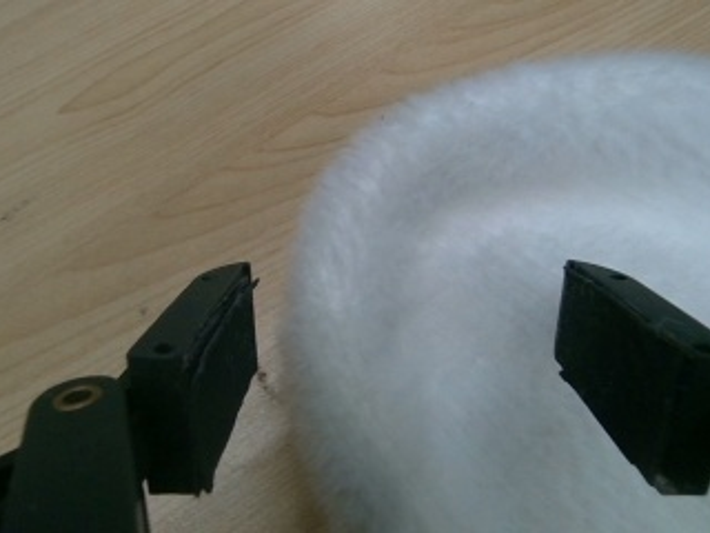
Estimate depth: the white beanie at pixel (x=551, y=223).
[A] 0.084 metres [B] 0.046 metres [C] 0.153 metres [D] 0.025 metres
C
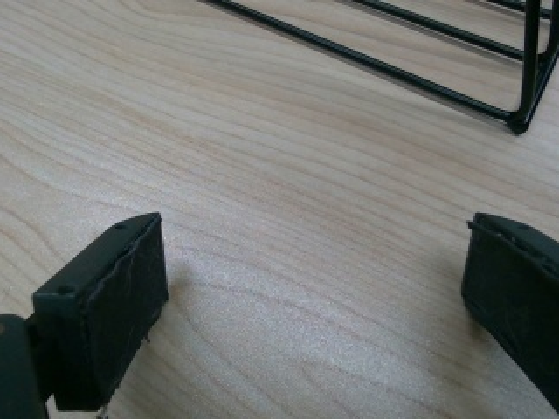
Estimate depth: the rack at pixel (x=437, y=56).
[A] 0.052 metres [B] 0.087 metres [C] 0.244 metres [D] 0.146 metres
D
